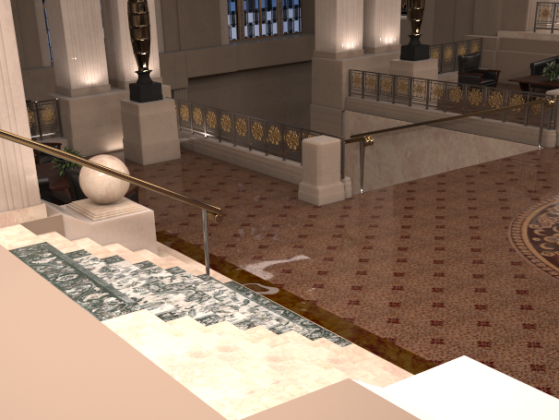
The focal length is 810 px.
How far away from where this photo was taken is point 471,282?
26.8 ft

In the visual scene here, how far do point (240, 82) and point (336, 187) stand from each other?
14.0 m

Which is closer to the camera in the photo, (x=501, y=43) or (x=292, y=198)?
(x=292, y=198)

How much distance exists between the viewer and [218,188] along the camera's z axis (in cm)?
1185

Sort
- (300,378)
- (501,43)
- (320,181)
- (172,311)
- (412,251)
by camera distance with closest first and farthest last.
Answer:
(300,378) → (172,311) → (412,251) → (320,181) → (501,43)

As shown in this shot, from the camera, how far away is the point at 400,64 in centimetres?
1672

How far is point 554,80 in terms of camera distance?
17.0 m

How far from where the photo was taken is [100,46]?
1424 cm

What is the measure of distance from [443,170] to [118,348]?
11.4 metres

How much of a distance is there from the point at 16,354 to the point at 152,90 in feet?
29.8

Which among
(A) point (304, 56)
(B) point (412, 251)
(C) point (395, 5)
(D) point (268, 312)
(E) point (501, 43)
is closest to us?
(D) point (268, 312)

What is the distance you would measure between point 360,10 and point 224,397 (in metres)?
14.3

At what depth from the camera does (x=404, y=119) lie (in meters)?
16.0

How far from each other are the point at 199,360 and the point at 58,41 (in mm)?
10705

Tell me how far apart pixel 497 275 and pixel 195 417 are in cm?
510

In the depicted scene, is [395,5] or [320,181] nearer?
[320,181]

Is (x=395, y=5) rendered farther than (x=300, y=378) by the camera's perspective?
Yes

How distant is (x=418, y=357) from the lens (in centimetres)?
666

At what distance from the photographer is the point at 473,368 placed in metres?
4.77

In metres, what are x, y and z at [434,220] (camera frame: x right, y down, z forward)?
(1.88, 0.14, 10.15)

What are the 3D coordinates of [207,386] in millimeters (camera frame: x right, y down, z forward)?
(-390, 950, 4314)

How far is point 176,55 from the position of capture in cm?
2230

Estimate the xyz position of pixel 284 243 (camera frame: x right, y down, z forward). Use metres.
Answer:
(0.06, 0.39, 9.49)
